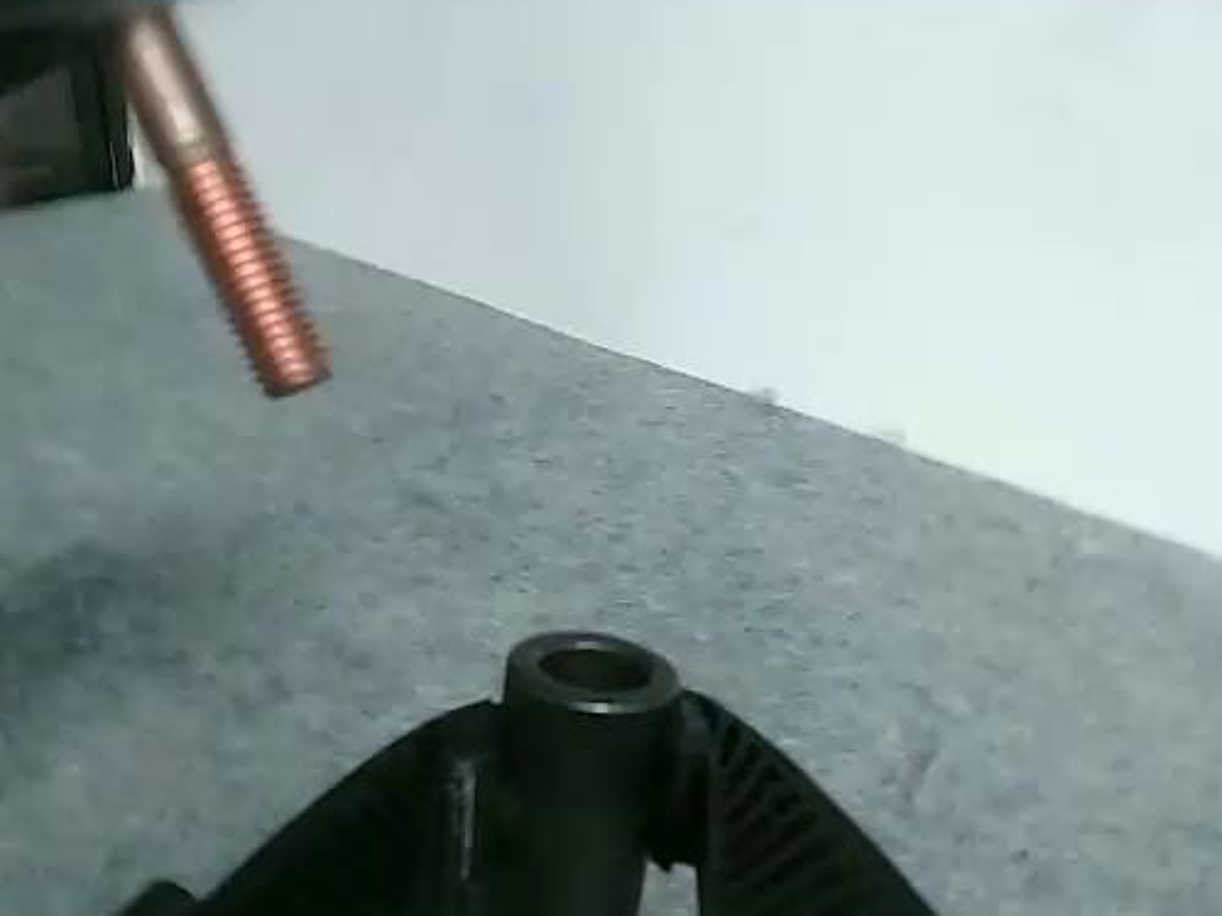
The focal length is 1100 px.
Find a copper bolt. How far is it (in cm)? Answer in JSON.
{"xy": [170, 96], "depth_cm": 13.0}
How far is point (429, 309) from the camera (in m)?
0.582
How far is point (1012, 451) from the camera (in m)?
0.468
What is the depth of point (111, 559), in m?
0.360
